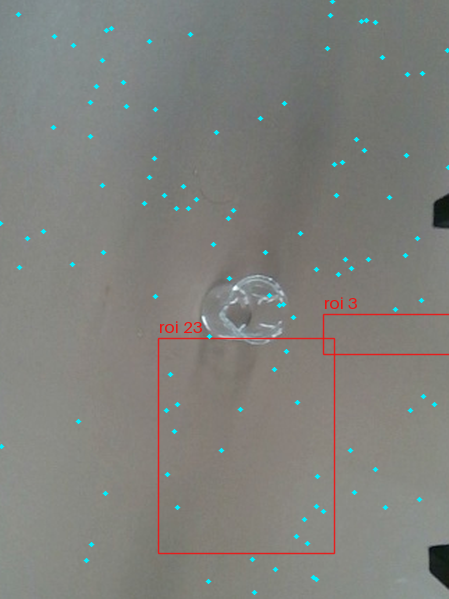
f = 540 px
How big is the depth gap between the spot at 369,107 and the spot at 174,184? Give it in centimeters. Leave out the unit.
7
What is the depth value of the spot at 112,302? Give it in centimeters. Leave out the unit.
40
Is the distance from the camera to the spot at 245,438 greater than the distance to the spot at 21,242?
yes
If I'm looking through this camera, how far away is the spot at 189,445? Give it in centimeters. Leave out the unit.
42
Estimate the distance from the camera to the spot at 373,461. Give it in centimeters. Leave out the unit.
48
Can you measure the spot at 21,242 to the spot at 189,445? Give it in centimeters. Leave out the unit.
19
